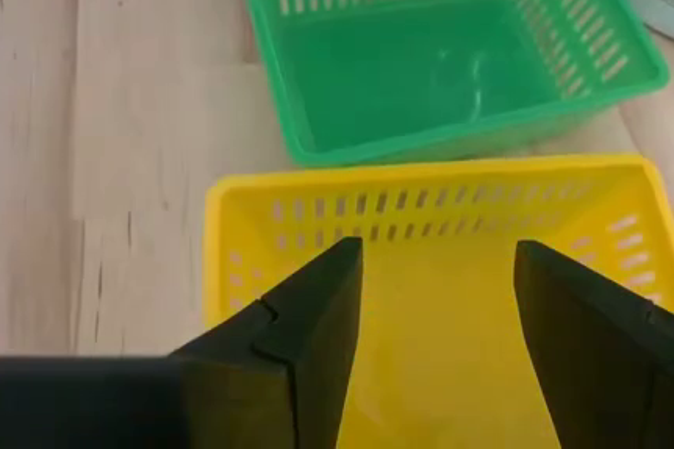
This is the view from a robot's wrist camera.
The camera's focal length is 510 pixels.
What is the projected distance from the fingertips to the yellow bin at 437,224 along the approach direction in meters? Answer in JSON.
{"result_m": 0.080}
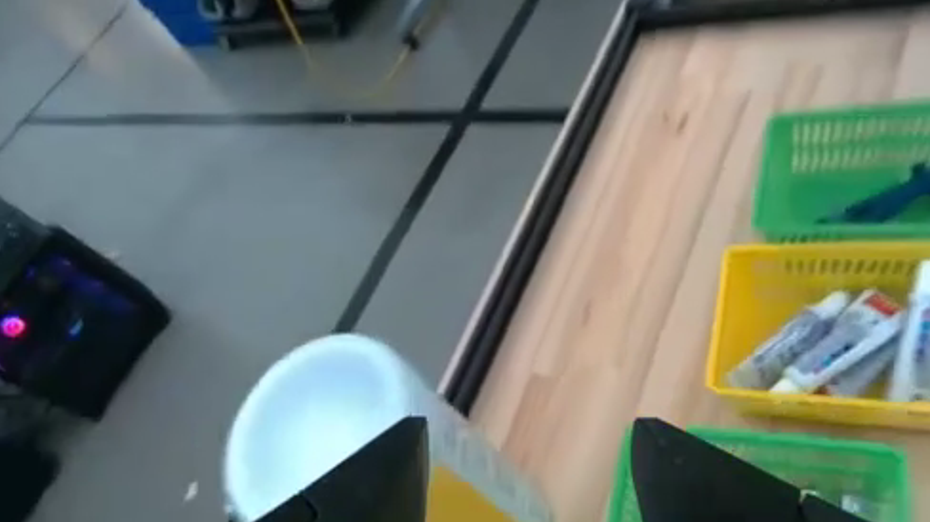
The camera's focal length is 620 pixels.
What is the projected distance from the fingertips to the toothpaste tubes at 854,341 along the approach direction in meters? Answer in JSON.
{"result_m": 0.270}
